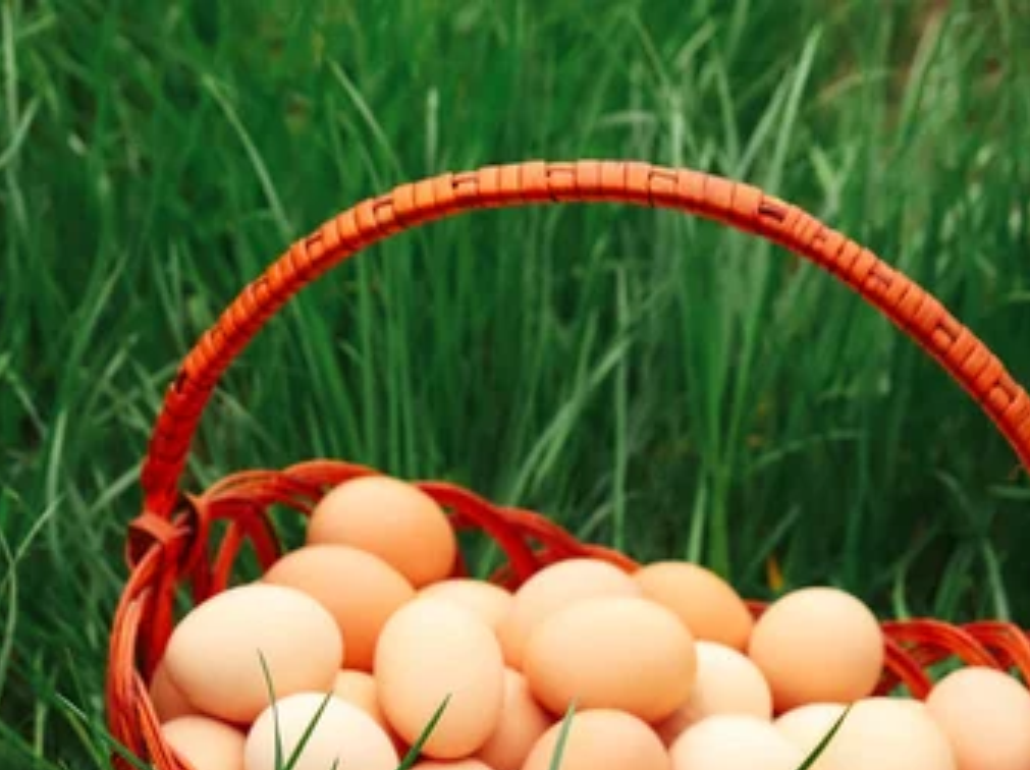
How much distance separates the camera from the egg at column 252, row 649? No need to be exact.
4 feet
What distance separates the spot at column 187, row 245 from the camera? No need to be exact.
4 feet
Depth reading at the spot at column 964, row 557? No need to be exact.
4 feet
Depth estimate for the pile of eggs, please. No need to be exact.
4 feet
